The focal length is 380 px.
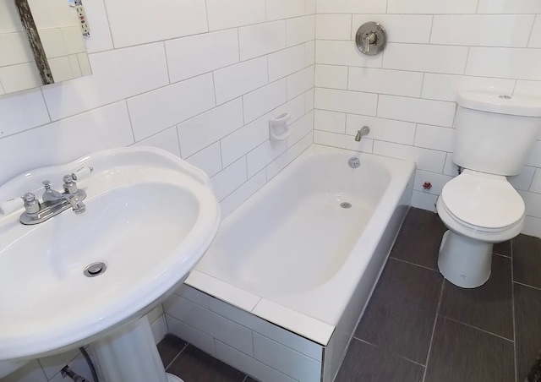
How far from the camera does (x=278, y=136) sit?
206cm

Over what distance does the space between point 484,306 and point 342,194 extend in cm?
105

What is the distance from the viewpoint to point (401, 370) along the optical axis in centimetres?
149

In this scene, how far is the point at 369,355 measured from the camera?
155 centimetres

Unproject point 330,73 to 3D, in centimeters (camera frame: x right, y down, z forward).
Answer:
(38, -74, 237)

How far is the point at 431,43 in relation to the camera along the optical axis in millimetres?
2018

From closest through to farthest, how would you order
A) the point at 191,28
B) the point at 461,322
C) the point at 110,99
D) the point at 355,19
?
the point at 110,99 < the point at 191,28 < the point at 461,322 < the point at 355,19

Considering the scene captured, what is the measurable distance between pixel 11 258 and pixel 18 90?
405 mm

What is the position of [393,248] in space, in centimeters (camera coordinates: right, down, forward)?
(70, 33, 214)

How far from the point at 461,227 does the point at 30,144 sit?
5.43 ft

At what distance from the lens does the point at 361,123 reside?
2.41 metres

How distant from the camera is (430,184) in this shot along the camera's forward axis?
2.36 meters

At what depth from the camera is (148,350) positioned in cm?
116

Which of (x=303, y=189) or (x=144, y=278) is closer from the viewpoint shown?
(x=144, y=278)

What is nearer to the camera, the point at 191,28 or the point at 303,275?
the point at 191,28

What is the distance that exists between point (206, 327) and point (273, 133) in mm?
1038

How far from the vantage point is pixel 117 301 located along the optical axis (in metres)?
0.67

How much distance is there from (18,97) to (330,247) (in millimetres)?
1570

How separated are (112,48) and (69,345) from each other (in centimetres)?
85

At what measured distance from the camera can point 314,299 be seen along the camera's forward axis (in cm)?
132

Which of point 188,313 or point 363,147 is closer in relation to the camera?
point 188,313

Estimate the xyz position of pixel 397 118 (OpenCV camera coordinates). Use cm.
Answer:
(77, -44, 228)

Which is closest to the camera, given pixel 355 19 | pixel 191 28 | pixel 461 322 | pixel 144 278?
pixel 144 278
